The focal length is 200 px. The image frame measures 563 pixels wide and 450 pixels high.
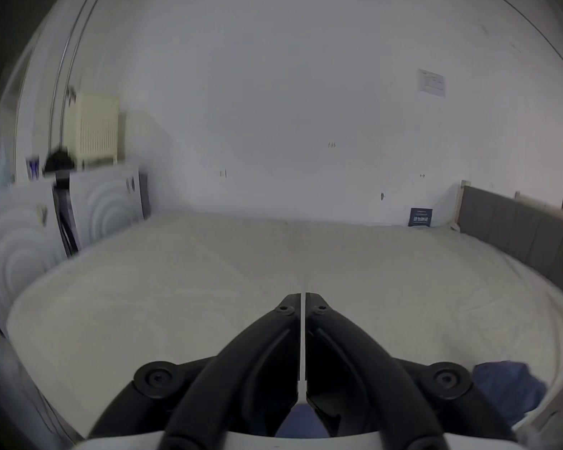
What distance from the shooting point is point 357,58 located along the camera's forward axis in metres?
0.876

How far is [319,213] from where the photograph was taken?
3.986 feet

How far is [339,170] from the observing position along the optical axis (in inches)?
44.12

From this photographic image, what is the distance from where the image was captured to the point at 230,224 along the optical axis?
3.470 ft

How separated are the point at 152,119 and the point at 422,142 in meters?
1.820

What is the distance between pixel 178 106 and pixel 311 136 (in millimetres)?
906

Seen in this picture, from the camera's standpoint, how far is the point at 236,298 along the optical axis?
0.525 meters

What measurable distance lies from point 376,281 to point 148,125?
5.372 ft

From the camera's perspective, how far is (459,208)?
998 mm

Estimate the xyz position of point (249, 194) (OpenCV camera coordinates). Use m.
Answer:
(-0.198, -0.182, 1.229)

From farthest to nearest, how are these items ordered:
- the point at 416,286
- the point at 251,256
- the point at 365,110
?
1. the point at 365,110
2. the point at 251,256
3. the point at 416,286

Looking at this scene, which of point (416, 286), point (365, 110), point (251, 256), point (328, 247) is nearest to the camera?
point (416, 286)

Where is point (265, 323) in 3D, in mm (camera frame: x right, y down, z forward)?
(-8, 43, 83)

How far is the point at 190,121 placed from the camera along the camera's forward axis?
1.116 metres

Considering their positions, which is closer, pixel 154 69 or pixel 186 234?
pixel 186 234

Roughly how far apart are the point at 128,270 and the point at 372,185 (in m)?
1.266

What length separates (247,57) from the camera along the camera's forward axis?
0.947 meters

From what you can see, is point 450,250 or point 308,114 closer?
point 450,250

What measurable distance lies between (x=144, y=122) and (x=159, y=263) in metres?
1.151

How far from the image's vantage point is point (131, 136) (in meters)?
1.187

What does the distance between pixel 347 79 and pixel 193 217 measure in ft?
3.966

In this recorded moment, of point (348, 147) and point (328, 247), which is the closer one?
point (328, 247)

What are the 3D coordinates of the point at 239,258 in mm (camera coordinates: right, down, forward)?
(-152, 122, 722)
